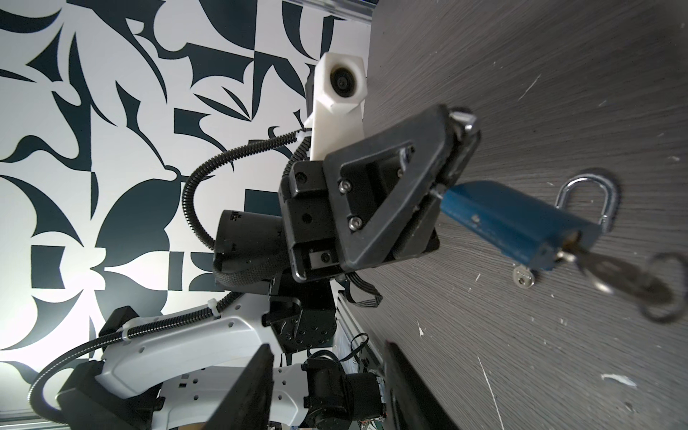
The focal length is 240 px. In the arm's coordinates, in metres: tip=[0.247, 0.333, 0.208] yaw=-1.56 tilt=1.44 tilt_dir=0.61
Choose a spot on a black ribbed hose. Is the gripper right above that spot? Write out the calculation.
Black ribbed hose: at (158, 327)
Where the gripper would land: (666, 353)
Error right in the picture ≈ -0.206 m
Error up in the picture ≈ 0.026 m
Picture right, in the arm's axes = (cos(yaw), sin(yaw)) = (cos(-1.56), sin(-1.56)) = (0.011, -1.000)
Picture up, in the arm's axes = (-sin(yaw), cos(yaw)) = (1.000, 0.011)
Move = error right · picture right + error up · picture up = -0.206 · (0.011, -1.000) + 0.026 · (1.000, 0.011) = (0.024, 0.206) m
New position = tip + move = (0.247, 0.333) + (0.024, 0.206) = (0.271, 0.539) m
Length of the move = √(0.024² + 0.206²) = 0.207 m
Lined up (within 0.02 m)? 0.207 ≥ 0.02, so no
